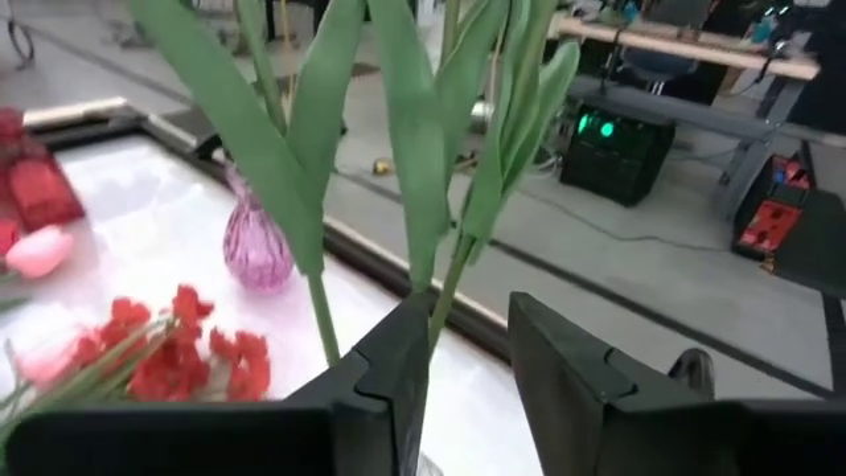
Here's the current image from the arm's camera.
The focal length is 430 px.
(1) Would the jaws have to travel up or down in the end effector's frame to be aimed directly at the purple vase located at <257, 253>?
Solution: down
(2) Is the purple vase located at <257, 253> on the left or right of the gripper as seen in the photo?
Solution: left
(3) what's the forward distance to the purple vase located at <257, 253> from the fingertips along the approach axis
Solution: 9.2 in
